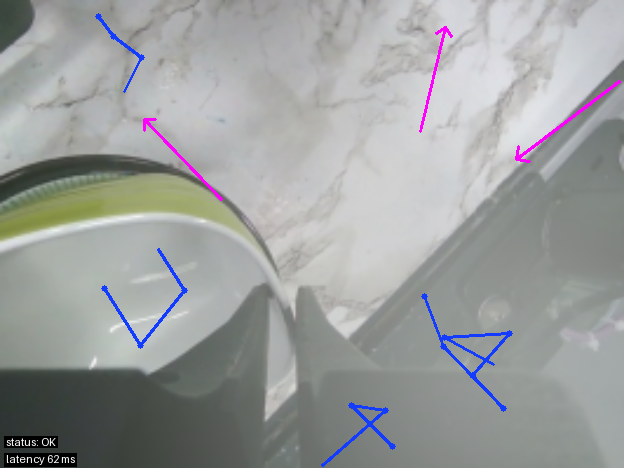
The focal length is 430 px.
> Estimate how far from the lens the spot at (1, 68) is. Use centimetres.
17.9 cm
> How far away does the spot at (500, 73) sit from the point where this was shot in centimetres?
29.4 cm
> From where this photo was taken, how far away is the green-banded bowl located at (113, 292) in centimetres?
15.0 cm
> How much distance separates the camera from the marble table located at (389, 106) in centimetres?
26.0 cm
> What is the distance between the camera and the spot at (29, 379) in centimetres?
3.3 cm
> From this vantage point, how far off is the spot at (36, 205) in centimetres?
11.3 cm
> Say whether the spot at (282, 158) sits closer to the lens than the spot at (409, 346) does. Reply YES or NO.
YES
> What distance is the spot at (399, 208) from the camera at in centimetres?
27.0 cm
